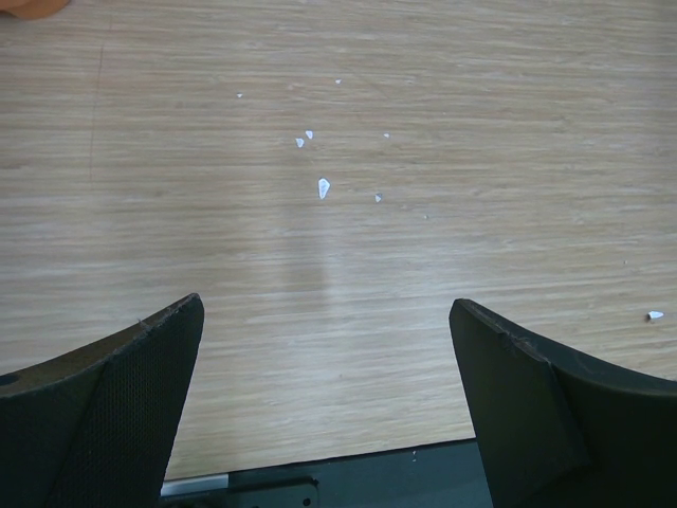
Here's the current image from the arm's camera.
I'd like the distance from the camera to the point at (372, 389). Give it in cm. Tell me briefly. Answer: In this image, the depth of the point at (372, 389) is roughly 34.7 cm.
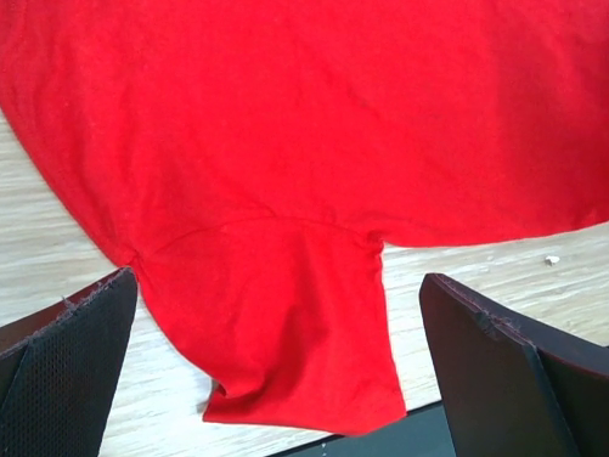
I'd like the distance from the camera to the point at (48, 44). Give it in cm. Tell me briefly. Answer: In this image, the depth of the point at (48, 44) is roughly 30.3 cm.
